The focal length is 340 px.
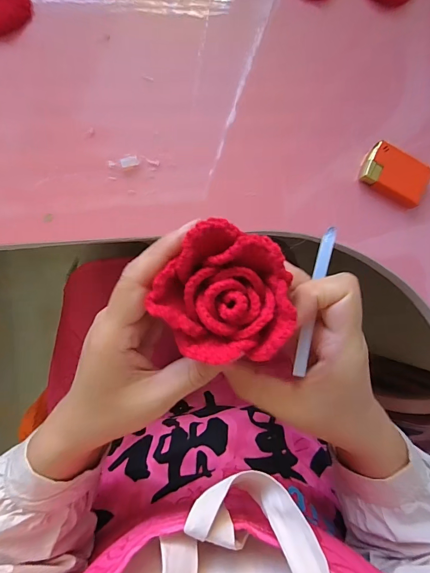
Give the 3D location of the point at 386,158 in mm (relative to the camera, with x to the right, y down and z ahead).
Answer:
(150, -110, 293)

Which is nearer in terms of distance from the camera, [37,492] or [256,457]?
[37,492]

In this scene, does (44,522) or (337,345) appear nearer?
(337,345)

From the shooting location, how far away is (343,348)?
18.6cm

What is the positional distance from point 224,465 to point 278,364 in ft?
0.658

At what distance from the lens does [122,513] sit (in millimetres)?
344

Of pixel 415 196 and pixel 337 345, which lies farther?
pixel 415 196

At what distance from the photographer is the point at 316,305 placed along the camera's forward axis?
7.28 inches

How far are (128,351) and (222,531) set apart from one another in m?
0.116

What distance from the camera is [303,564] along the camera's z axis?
0.170m

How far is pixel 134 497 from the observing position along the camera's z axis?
34.5 cm

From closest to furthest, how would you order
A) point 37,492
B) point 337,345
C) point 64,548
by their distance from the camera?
point 337,345 → point 37,492 → point 64,548

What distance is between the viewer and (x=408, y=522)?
10.10 inches

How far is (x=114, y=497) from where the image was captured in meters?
0.351

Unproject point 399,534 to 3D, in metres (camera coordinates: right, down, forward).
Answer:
(0.143, 0.193, 0.258)

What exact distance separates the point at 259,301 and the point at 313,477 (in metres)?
0.311

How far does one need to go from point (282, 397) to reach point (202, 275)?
9.3 cm

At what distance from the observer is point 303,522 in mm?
177

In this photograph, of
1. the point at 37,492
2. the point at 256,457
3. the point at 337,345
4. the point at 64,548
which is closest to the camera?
the point at 337,345

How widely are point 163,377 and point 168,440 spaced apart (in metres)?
0.211

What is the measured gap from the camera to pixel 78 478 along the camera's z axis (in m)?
0.246

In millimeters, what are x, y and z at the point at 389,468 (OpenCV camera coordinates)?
(122, 128, 234)

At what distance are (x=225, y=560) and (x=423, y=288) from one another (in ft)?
2.210
